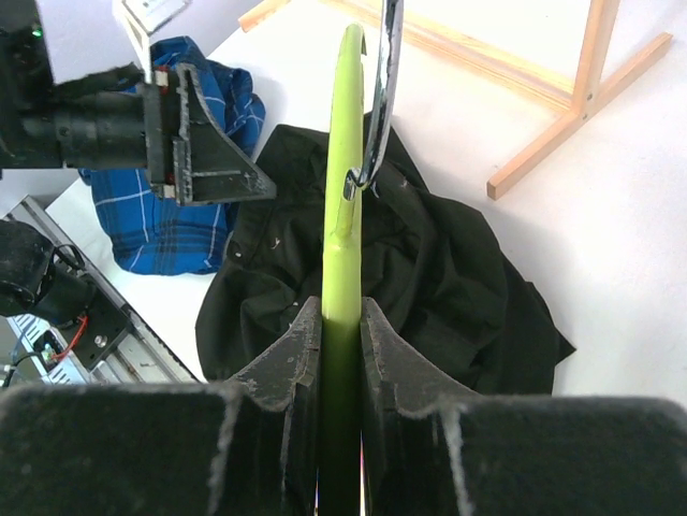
- Depth comparison between the point at (323, 428) and the shirt seen at (451, 269): which is farther?
- The shirt seen at (451, 269).
- Let me check the distance from the shirt seen at (451, 269) to the point at (167, 280). Answer in cm. A rough figure will do.
- Approx. 37 cm.
- Determine whether the point at (259, 166) or the point at (167, 280) is closer to the camera.
- The point at (259, 166).
- Judging from the image, how far is the point at (259, 166) from the point at (623, 309)? Answer in cm. A rough figure will do.
- Approx. 34 cm.
- How far does the point at (427, 101) lie from the point of view of this shot? Answer in cm. A rough figure will do.
- Approx. 55 cm.
